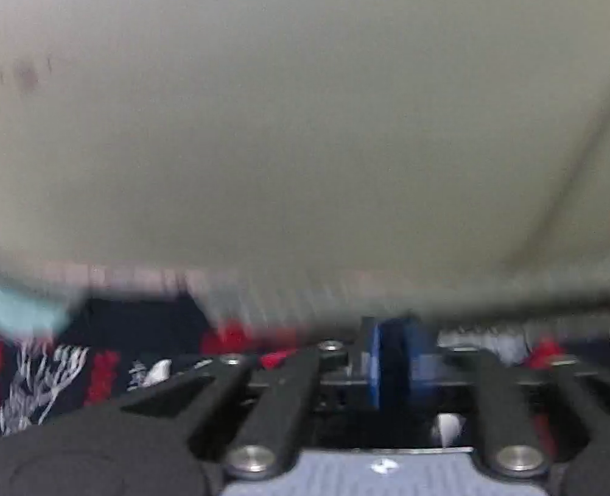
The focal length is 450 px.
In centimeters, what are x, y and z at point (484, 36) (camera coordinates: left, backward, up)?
(-8.7, -19.7, 10.7)

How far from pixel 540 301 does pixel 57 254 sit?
0.46m

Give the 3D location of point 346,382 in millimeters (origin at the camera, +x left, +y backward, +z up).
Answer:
(-8, -95, -29)

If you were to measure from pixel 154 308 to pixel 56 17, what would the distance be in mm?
228

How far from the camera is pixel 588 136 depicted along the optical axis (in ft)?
0.70

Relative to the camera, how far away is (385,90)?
0.767ft

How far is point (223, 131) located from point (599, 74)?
0.738 feet

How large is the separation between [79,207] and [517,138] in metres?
0.35

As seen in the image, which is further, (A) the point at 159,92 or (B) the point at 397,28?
(A) the point at 159,92

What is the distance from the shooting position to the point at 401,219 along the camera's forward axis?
29.0 cm

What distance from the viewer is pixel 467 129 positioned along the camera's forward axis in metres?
0.23

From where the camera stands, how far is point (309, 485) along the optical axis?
2.16 inches

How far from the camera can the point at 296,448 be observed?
0.211 ft

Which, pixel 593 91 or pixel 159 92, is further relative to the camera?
pixel 159 92

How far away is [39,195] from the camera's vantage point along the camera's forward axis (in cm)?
38.4

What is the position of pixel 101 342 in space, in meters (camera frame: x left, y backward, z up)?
(0.170, -0.344, -0.077)

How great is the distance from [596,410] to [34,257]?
1.822ft

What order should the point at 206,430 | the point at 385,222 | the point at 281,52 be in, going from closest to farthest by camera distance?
1. the point at 206,430
2. the point at 281,52
3. the point at 385,222

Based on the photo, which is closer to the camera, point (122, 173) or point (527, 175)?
point (527, 175)

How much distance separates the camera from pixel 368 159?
0.27m

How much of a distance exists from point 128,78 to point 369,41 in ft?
0.52

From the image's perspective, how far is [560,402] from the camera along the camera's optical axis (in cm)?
6.8

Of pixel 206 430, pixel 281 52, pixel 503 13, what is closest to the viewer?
pixel 206 430
